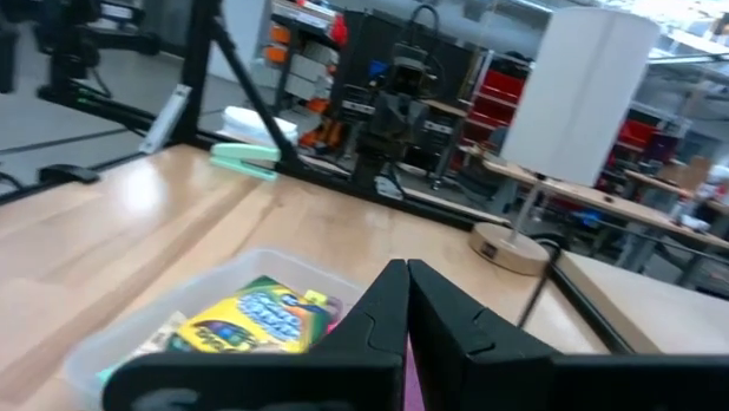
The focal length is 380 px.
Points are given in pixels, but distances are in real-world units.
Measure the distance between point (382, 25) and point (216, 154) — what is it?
3.861 meters

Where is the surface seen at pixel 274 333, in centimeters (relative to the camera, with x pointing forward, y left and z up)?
(27.2, 6.4, -9.2)

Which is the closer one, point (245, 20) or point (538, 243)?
point (538, 243)

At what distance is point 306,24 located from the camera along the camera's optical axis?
2.499 meters

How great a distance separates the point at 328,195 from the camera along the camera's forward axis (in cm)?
72.1

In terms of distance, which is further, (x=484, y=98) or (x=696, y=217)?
(x=484, y=98)

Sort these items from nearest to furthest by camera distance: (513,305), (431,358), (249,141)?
(431,358)
(513,305)
(249,141)

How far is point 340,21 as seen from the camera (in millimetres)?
2855

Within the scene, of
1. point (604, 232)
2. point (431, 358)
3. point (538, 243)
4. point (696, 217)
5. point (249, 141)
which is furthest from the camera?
point (604, 232)

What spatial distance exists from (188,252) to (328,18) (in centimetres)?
248.7

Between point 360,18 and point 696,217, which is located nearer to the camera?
point 696,217

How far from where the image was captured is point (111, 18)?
75.5 cm

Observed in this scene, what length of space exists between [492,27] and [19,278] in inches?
195.54

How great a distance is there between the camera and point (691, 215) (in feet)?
8.849

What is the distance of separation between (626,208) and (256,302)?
9.511ft

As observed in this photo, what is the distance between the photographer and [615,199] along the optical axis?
8.924ft

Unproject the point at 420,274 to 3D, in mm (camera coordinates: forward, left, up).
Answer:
(93, -14, -17)

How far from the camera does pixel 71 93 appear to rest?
28.33 inches

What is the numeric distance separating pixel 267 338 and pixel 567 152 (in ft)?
1.704

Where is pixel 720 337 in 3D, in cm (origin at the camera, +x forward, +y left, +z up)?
(25.1, -23.8, -8.8)

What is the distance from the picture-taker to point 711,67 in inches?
162.39

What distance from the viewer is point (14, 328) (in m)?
0.266

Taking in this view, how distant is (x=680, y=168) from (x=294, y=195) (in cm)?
385.5
